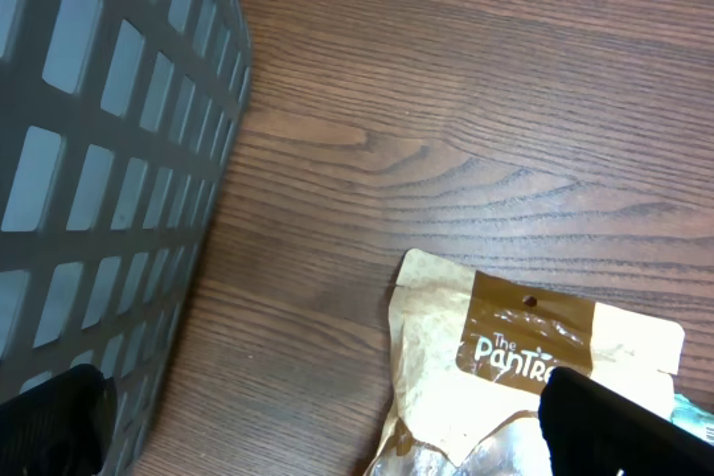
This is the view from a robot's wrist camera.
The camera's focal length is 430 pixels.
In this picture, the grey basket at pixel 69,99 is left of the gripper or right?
Relative to my fingers, the grey basket at pixel 69,99 is on my left.
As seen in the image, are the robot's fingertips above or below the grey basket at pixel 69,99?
The robot's fingertips appear below the grey basket at pixel 69,99 in the image.
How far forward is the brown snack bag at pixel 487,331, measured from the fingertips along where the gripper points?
Projected onto the approach axis, the distance from the fingertips to the brown snack bag at pixel 487,331 comes to 12.4 cm.
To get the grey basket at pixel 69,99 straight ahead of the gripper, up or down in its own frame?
For pointing at the grey basket at pixel 69,99, the required vertical shift in the gripper's own frame is up.
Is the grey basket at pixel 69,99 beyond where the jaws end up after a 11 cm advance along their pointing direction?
No.
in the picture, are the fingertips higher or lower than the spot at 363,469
The fingertips are higher in the picture.
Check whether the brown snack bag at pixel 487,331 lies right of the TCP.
Yes.
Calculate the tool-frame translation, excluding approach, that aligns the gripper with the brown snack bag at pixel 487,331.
The sideways and vertical offset from the gripper's axis to the brown snack bag at pixel 487,331 is 9.8 cm right and 8.1 cm down.
